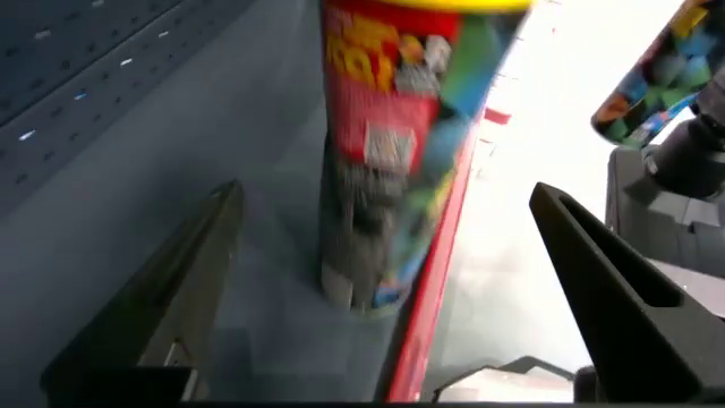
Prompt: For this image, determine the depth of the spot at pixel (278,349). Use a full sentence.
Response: The spot at pixel (278,349) is at a depth of 0.230 m.

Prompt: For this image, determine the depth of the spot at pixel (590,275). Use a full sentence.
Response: The spot at pixel (590,275) is at a depth of 0.095 m.

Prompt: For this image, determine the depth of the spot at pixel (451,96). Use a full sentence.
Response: The spot at pixel (451,96) is at a depth of 0.115 m.

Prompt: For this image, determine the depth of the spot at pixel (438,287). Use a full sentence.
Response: The spot at pixel (438,287) is at a depth of 0.272 m.

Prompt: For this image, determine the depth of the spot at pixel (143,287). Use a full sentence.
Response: The spot at pixel (143,287) is at a depth of 0.080 m.

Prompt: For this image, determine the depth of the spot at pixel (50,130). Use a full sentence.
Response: The spot at pixel (50,130) is at a depth of 0.284 m.

